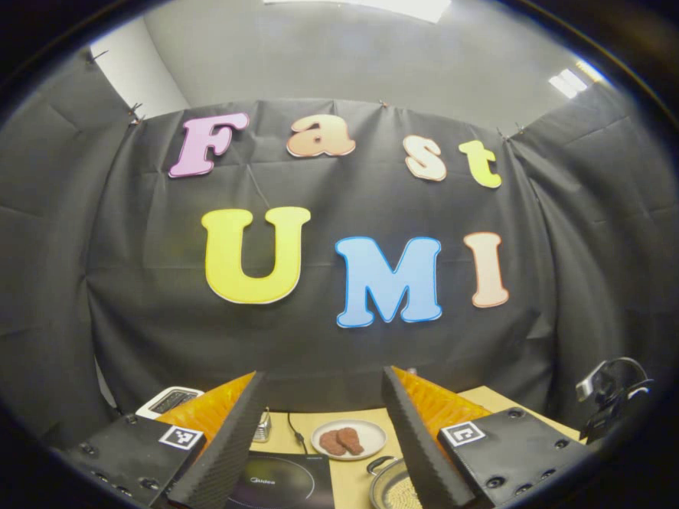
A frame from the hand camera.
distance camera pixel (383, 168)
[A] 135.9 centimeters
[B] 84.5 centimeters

B

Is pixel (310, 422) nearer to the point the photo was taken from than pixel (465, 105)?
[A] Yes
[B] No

A

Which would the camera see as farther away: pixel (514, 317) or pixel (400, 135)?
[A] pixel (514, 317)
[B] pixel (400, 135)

B

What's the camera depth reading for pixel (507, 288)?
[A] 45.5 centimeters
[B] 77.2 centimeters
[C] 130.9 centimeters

B

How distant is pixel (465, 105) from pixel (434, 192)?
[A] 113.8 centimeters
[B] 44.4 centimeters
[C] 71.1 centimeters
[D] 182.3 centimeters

D

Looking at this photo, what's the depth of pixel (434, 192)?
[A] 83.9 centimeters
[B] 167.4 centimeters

A

